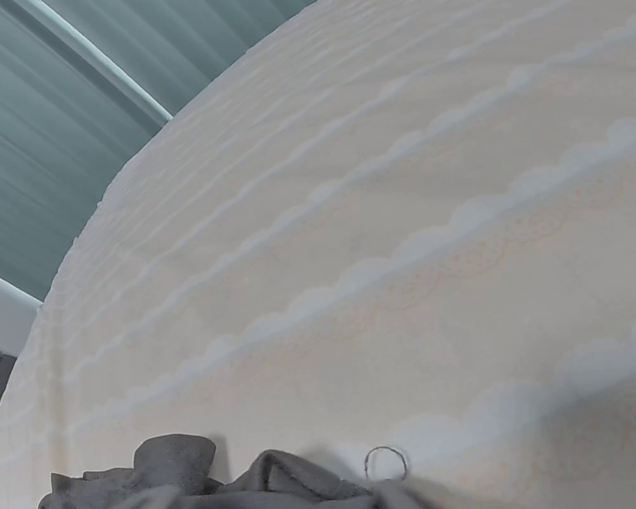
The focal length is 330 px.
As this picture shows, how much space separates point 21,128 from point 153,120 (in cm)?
67.2

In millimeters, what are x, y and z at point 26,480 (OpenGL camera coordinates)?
(-305, -226, -206)

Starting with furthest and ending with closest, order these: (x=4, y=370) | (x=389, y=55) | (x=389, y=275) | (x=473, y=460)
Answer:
(x=4, y=370), (x=389, y=55), (x=389, y=275), (x=473, y=460)

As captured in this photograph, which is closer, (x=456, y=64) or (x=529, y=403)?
(x=529, y=403)

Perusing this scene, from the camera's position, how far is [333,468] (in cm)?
9.8

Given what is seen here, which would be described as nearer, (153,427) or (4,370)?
(153,427)

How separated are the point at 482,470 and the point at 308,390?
0.232ft

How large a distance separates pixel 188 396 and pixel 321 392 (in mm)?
85

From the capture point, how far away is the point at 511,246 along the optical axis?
11.8 cm

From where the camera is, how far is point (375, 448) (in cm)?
9.5

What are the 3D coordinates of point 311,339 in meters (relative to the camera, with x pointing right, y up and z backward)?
(-0.002, -0.037, -0.140)

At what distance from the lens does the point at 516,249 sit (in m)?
0.116

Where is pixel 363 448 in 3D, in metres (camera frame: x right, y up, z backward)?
(0.017, -0.064, -0.098)

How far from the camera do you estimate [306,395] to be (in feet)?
0.403

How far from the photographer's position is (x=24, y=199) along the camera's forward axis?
53.96 inches

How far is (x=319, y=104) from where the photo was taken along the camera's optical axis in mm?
309

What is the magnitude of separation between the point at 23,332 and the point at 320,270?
7.693 ft

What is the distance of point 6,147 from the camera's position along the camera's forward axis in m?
1.188

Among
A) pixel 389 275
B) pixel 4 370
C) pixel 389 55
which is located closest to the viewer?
pixel 389 275

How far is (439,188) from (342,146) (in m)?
0.095

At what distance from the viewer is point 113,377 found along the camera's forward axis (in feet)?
0.714

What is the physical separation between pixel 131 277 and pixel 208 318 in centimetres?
19.1

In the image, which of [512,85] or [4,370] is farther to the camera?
[4,370]
